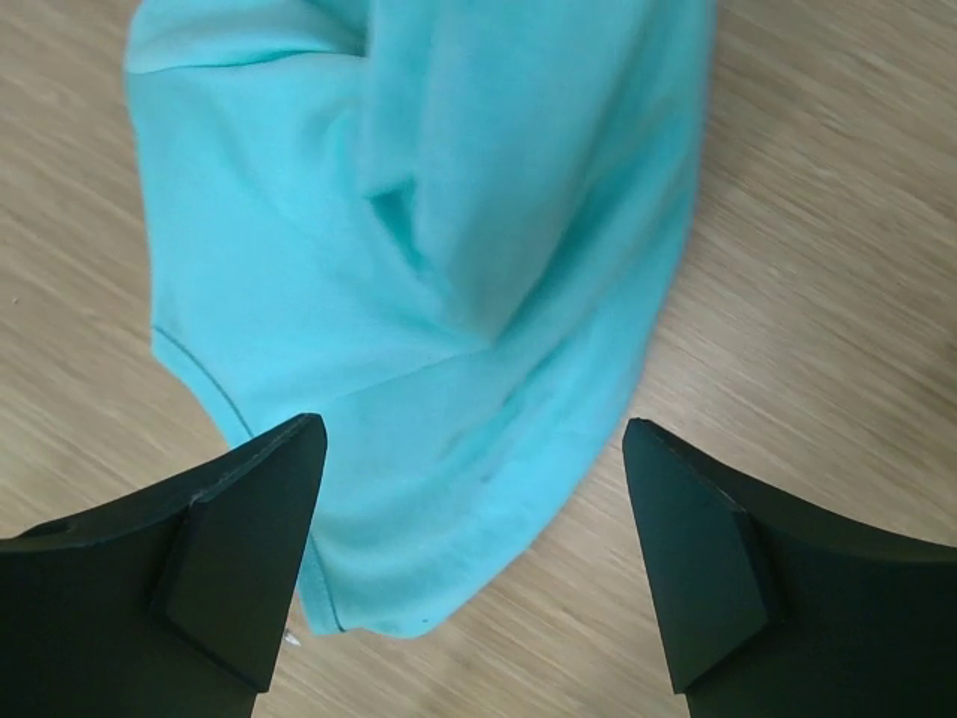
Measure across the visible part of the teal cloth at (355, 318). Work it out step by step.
Actual size ≈ 25.0 cm
Edges: (153, 318), (654, 318)
Size in pixels = 654 - 153 = 501 px
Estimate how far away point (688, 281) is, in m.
0.250
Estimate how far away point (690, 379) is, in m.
0.262
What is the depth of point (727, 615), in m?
0.088
